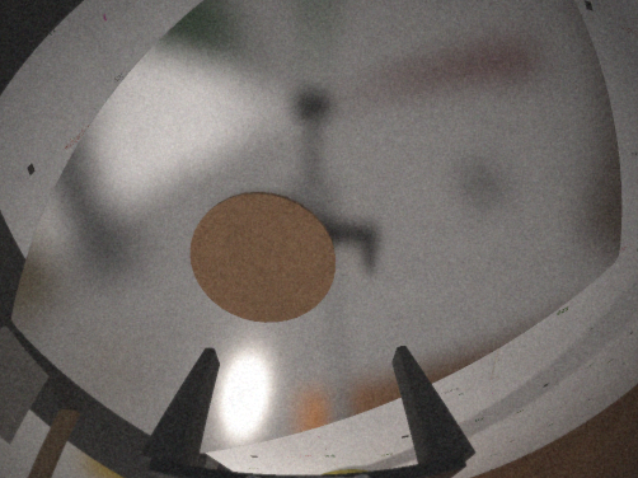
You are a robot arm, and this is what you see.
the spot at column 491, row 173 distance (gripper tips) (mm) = 146
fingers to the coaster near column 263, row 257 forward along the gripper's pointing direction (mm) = 42
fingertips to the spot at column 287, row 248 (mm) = 60
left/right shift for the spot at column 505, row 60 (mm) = right 108
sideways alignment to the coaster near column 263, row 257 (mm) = left 23
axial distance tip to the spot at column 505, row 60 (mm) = 45
